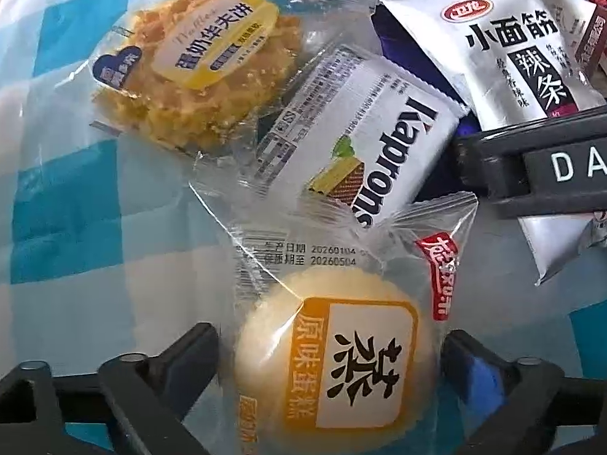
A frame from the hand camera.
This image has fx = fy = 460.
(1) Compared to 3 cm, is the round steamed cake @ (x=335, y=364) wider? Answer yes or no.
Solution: Yes.
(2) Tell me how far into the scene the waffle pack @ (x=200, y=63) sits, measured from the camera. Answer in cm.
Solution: ~15.9 cm.
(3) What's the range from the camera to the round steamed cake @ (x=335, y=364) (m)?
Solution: ~0.111 m.
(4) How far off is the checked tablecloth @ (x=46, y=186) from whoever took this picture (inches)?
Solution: ~6.8 in.
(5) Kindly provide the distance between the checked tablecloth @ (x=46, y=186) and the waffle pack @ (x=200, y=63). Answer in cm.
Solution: ~8.9 cm.
